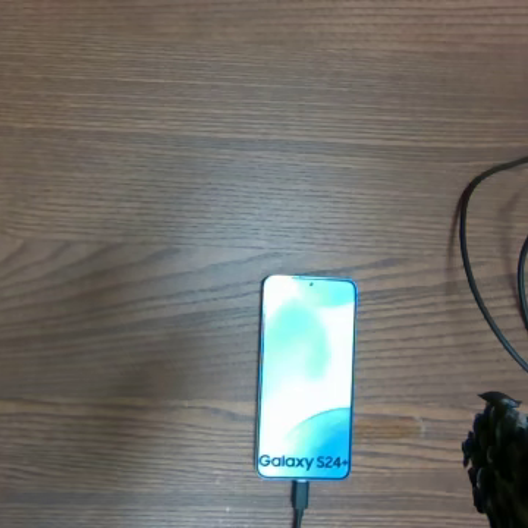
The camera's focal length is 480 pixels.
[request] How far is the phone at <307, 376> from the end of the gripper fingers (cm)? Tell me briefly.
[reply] About 29.2 centimetres.
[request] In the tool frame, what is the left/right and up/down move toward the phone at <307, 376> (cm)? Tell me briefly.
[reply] Move 7.4 centimetres to the right and 17.0 centimetres down.
